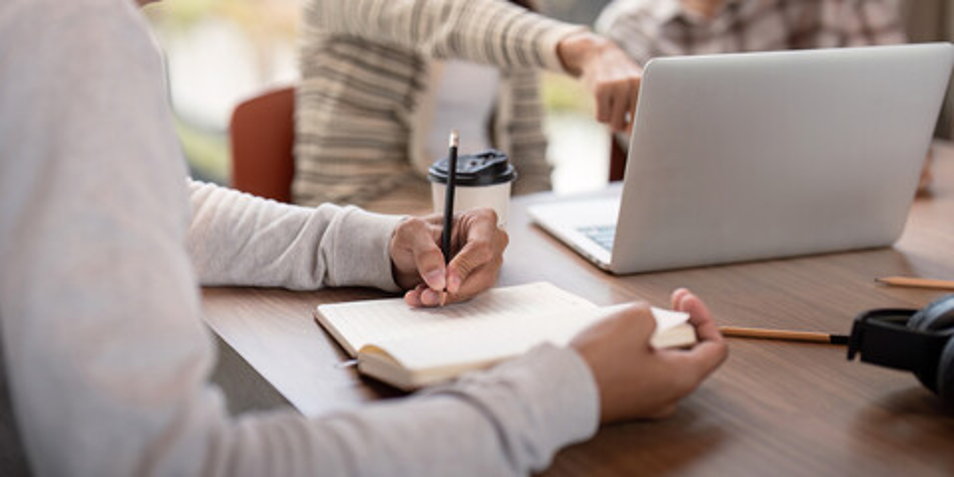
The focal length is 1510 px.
<question>In the real world, how long is the black cup lid at (476, 169)? Answer in a sentence.</question>
<answer>At full length, the black cup lid at (476, 169) measures close to 0.08 meters.</answer>
<question>Which object, the open notebook at (470, 330) or the black cup lid at (476, 169), has more distance to the camera? Answer in a sentence.</question>
<answer>Seen from the camera, of the open notebook at (470, 330) and the black cup lid at (476, 169) the further one is the black cup lid.</answer>
